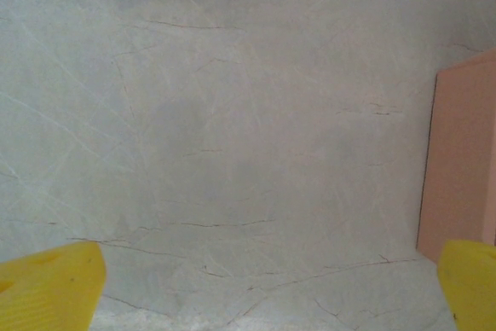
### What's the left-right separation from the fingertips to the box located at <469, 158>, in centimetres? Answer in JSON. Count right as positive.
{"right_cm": 9.5}

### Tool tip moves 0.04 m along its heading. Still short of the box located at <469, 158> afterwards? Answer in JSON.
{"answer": true}

